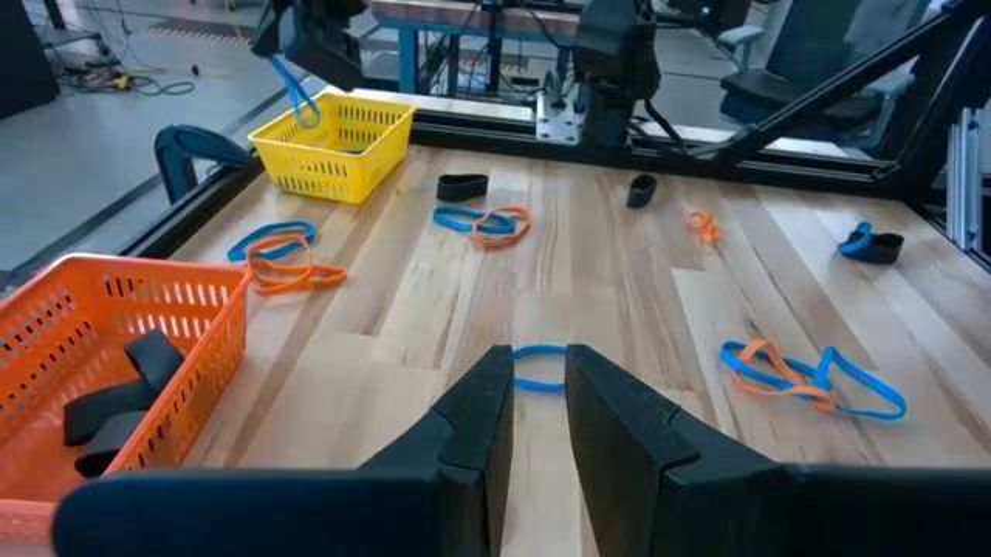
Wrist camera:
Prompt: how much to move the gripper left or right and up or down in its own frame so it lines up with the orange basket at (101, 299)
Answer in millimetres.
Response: left 253mm, down 57mm

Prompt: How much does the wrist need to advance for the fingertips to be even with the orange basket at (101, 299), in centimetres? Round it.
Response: approximately 18cm

